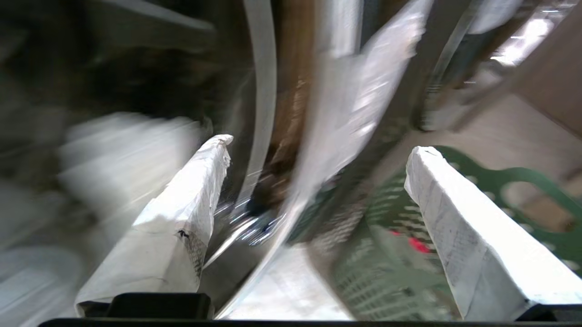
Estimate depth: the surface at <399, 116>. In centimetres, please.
40.2 cm
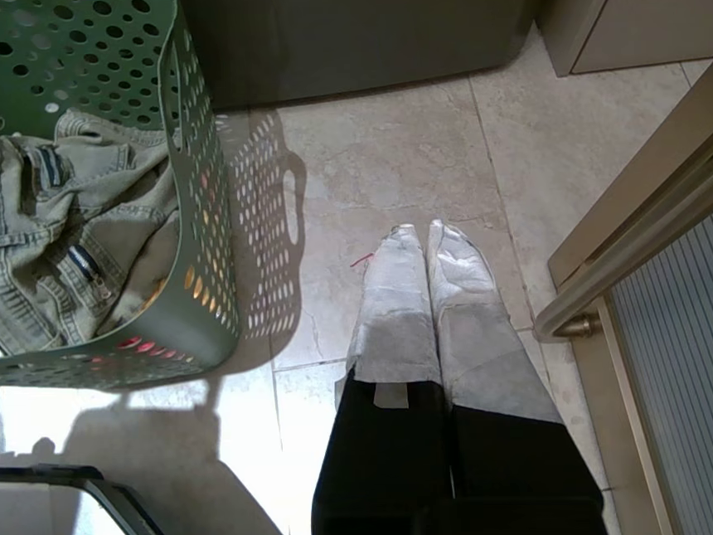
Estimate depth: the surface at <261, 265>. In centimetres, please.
70.2 cm
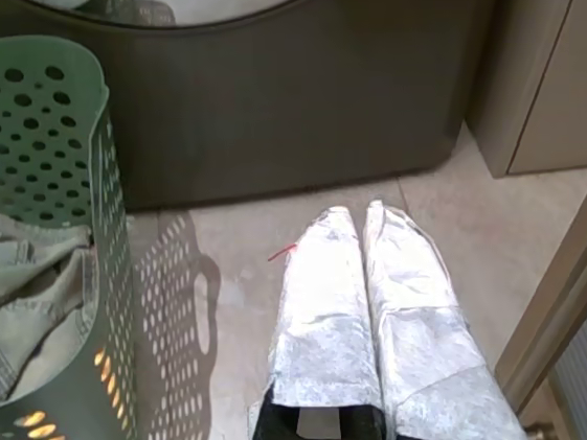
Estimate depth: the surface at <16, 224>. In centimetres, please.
79.0 cm
